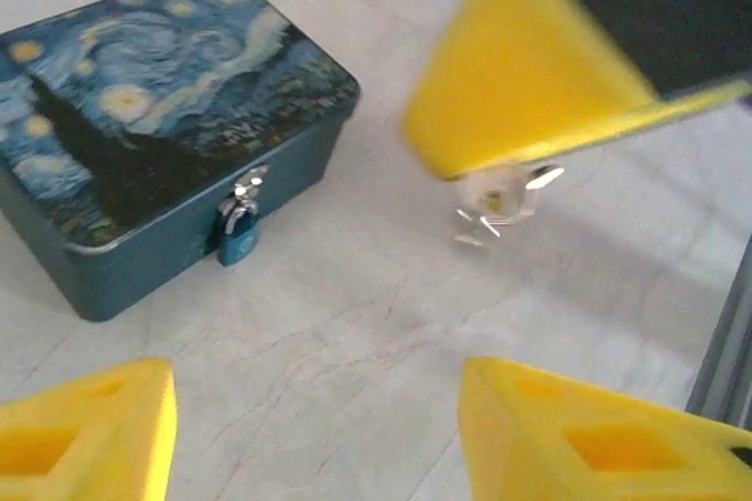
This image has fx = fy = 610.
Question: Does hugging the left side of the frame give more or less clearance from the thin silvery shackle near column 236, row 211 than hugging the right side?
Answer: Less

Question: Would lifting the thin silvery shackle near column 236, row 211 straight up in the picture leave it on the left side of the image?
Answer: Yes

